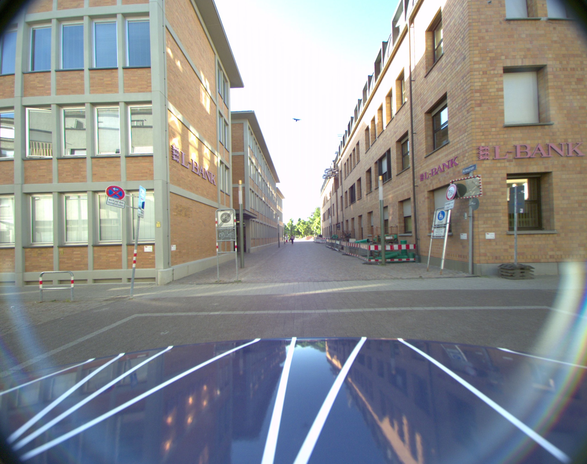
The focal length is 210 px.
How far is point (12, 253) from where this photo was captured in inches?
296

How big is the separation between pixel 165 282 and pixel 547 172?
13.8m

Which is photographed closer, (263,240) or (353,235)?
(353,235)

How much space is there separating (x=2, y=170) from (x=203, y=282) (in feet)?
27.3

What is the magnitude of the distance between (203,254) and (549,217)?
1420cm

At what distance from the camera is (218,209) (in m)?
12.7

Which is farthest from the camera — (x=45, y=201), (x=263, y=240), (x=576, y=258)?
(x=263, y=240)

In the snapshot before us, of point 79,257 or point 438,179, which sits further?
point 438,179

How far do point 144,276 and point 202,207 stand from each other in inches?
174

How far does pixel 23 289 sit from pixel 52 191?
3.72 metres

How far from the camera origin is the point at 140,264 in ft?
24.3

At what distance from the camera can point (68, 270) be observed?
294 inches

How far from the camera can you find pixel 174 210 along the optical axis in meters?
8.35

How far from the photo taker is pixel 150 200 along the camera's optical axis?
756 centimetres

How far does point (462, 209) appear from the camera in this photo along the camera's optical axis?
25.3ft

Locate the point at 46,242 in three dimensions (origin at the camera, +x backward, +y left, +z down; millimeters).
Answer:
(-7652, 9192, 294)

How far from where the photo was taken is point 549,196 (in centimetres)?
722

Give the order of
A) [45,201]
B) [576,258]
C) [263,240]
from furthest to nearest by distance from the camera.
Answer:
[263,240] → [45,201] → [576,258]

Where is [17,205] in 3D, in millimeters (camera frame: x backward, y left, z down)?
(-7432, 10005, -1030)

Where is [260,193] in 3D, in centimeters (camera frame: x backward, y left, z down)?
(-2615, 438, -522)

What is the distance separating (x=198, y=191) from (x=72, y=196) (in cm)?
439

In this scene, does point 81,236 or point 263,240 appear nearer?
point 81,236

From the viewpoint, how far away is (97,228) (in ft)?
24.9
